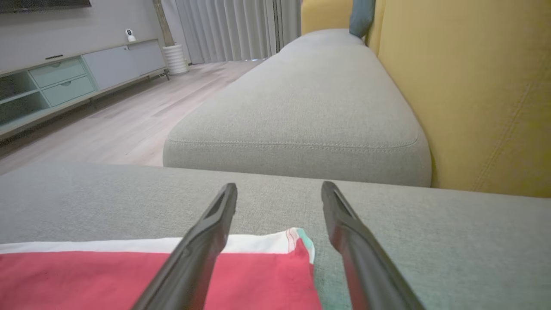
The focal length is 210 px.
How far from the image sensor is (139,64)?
91.28 inches

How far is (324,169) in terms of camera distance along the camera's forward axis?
14.61 inches

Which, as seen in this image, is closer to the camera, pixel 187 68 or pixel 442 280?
pixel 442 280

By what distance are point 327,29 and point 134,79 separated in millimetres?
2149

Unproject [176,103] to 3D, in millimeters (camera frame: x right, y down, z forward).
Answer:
(-869, -604, 1849)

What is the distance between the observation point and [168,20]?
3.014m

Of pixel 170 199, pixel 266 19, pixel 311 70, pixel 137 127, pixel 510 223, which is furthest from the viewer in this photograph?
pixel 266 19

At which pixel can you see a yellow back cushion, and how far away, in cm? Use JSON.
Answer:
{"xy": [474, 85], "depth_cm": 28.2}

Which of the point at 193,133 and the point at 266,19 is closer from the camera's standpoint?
the point at 193,133

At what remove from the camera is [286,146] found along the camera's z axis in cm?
38.6

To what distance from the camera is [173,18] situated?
3.146 m

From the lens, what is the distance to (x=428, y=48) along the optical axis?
43.8 centimetres

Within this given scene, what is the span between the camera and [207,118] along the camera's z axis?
46.9cm

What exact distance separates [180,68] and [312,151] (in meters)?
3.253

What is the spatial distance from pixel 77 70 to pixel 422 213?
258.1 cm

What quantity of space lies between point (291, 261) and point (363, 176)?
0.869ft

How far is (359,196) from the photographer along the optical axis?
0.206 metres

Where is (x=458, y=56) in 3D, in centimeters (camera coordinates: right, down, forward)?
(29.1, -18.4, 32.3)
